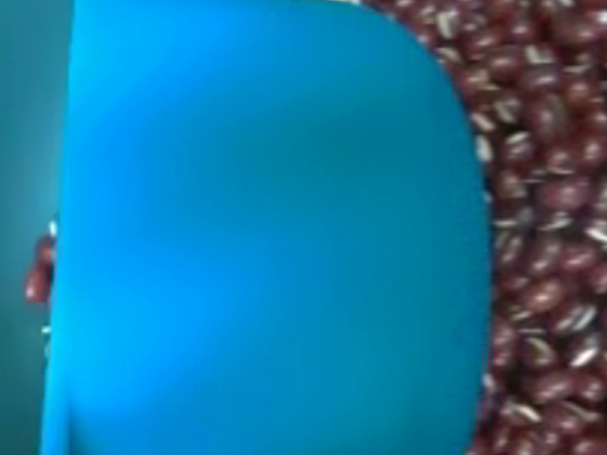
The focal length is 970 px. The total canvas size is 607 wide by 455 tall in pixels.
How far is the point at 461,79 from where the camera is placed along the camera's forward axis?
7.14 inches

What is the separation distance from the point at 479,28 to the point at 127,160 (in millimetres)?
103

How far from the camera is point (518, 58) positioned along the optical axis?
0.593 ft

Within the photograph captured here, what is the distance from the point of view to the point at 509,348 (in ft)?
0.596

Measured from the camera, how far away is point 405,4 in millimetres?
187

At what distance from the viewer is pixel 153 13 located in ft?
0.346

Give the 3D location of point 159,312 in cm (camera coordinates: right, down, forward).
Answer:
(-1.4, 0.8, 9.4)

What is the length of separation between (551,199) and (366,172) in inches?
3.10

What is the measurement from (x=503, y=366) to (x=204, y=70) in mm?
98

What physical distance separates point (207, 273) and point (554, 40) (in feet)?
0.344

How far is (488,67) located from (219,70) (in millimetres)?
87

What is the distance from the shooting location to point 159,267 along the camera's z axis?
94 millimetres

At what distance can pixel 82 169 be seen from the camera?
9.4 centimetres

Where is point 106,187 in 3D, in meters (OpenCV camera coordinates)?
(-0.019, -0.004, 0.094)

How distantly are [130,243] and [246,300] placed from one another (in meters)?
0.013

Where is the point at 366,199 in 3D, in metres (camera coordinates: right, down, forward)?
(0.006, -0.003, 0.109)

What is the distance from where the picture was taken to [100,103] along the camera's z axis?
9.8 cm

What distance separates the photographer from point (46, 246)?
0.191m
